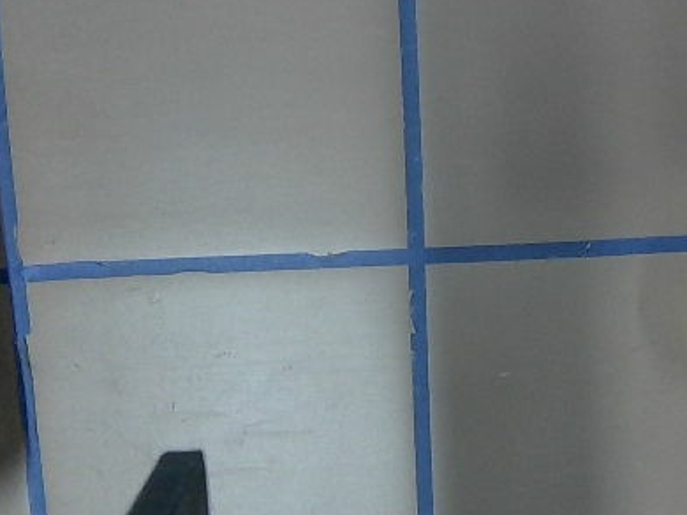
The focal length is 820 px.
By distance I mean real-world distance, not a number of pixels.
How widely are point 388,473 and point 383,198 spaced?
166 mm

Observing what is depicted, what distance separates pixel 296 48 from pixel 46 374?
0.244 meters

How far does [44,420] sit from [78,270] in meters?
0.095

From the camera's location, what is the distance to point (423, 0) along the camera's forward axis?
0.464 meters

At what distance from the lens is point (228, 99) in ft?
1.570

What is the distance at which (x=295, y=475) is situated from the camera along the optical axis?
0.500 metres

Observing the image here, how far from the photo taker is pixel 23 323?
19.76 inches

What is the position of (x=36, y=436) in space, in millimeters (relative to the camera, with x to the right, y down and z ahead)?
(-186, 108, 509)

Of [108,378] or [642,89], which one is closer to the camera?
[642,89]

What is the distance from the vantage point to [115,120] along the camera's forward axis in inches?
19.08

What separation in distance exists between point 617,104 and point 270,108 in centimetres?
19.8

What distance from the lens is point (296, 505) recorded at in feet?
1.648

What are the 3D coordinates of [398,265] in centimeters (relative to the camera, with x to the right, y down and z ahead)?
(3.3, 0.5, 48.2)

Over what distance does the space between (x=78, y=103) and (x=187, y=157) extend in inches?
2.74

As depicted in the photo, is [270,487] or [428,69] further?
[270,487]

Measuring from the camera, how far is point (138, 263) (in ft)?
1.618

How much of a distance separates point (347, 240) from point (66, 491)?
0.231 metres

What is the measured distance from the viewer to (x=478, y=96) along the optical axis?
0.468 metres

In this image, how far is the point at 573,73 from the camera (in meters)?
0.462

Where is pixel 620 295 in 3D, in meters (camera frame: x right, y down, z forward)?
(0.163, 0.022, 0.474)
